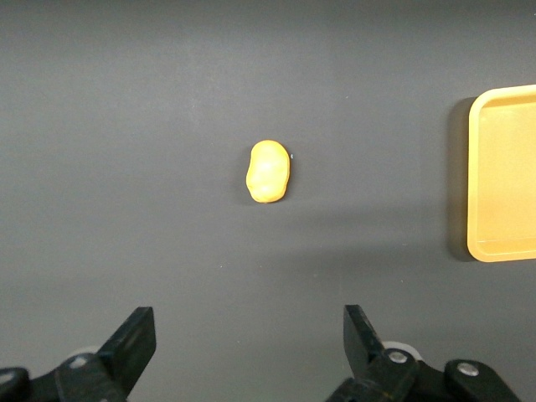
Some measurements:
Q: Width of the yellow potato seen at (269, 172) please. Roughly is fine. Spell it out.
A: sixty millimetres
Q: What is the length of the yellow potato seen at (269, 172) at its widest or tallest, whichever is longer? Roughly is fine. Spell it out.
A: ninety millimetres
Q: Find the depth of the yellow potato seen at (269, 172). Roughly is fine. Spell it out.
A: four hundred sixty-two millimetres
